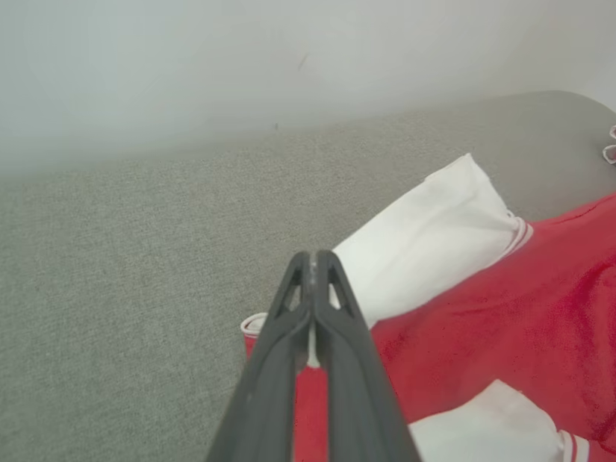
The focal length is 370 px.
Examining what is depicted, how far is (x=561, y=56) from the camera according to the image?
0.697 metres

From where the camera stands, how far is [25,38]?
1.059 ft

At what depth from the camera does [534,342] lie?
0.751 feet

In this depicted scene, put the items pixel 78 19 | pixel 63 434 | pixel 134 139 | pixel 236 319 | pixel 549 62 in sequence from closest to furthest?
pixel 63 434
pixel 236 319
pixel 78 19
pixel 134 139
pixel 549 62

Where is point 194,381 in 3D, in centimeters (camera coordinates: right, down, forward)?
(-6.0, 8.0, 18.5)

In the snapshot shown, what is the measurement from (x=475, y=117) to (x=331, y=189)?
0.834 feet

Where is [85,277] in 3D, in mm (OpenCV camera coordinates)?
(-138, 29, 221)

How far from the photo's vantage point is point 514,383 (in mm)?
207

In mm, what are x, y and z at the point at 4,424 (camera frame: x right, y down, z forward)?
(-147, 93, 161)

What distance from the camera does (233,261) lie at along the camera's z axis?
0.790ft

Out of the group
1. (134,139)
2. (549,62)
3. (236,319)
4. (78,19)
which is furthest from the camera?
(549,62)

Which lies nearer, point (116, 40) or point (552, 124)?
point (116, 40)

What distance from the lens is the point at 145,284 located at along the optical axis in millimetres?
221

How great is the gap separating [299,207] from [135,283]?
129 millimetres

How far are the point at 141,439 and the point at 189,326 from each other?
62mm

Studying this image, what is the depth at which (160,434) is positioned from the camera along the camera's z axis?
167 millimetres

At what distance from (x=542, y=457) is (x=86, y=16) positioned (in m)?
0.482

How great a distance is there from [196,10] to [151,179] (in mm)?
200

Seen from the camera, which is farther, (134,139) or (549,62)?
(549,62)

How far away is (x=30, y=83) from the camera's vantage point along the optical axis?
0.348 metres

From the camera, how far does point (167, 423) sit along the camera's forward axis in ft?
0.560

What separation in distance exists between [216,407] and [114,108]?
358mm

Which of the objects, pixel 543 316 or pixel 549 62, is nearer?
pixel 543 316
